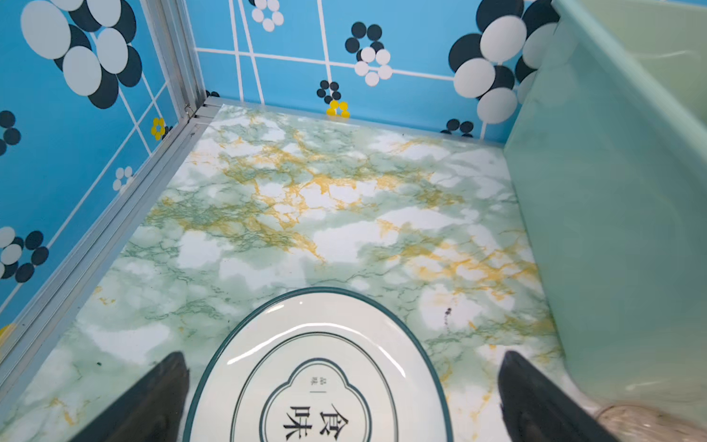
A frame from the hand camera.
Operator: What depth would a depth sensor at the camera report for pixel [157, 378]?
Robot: 84 mm
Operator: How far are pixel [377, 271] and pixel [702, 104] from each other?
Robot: 465 mm
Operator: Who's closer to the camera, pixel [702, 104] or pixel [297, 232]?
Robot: pixel [297, 232]
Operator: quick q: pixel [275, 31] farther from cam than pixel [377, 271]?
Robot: yes
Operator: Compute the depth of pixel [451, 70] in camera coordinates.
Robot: 441 mm
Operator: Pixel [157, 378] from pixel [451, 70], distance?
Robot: 469 mm
